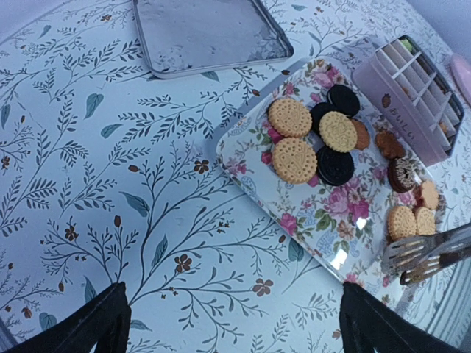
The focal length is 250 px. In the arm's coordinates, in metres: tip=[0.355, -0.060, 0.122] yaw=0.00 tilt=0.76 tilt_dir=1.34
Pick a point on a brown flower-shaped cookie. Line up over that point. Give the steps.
Brown flower-shaped cookie: pixel (391, 150)
Spot straight below the gripper: (205, 271)
Error right in the picture ≈ 0.232 m
Error up in the picture ≈ 0.132 m
Picture right, in the arm's axes = (cos(yaw), sin(yaw)) = (cos(0.00), sin(0.00)) = (1.000, 0.000)
Picture up, in the arm's axes = (-sin(yaw), cos(yaw)) = (0.000, 1.000)
Move = error right × picture right + error up × picture up = 0.232 × (1.000, 0.000) + 0.132 × (0.000, 1.000) = (0.232, 0.132) m
Target = tip + move = (0.355, -0.060) + (0.232, 0.132) = (0.587, 0.072) m
Distance to move = √(0.232² + 0.132²) = 0.267 m
Lined up before the move (within 0.02 m)? 0.267 ≥ 0.02, so no
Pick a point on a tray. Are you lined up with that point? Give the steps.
Tray: pixel (190, 37)
Spot straight below the gripper: (205, 271)
Error right in the picture ≈ -0.030 m
Error up in the picture ≈ 0.262 m
Picture right, in the arm's axes = (cos(yaw), sin(yaw)) = (cos(0.00), sin(0.00)) = (1.000, 0.000)
Picture up, in the arm's axes = (-sin(yaw), cos(yaw)) = (0.000, 1.000)
Move = error right × picture right + error up × picture up = -0.030 × (1.000, 0.000) + 0.262 × (0.000, 1.000) = (-0.030, 0.262) m
Target = tip + move = (0.355, -0.060) + (-0.030, 0.262) = (0.325, 0.202) m
Distance to move = √((-0.030)² + 0.262²) = 0.264 m
Lined up (within 0.02 m)? 0.264 ≥ 0.02, so no
